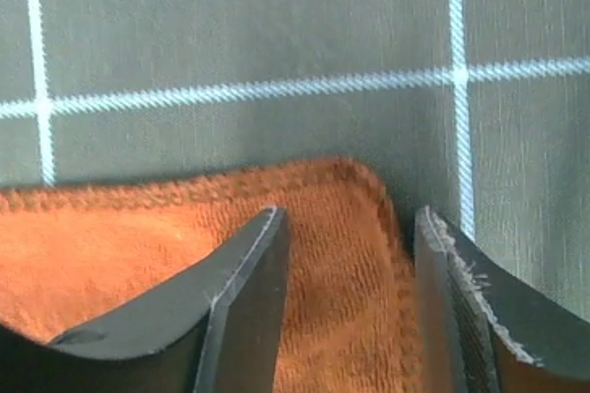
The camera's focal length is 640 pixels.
- TCP lateral offset to the rust towel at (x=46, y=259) (meters; count right as positive): -0.077
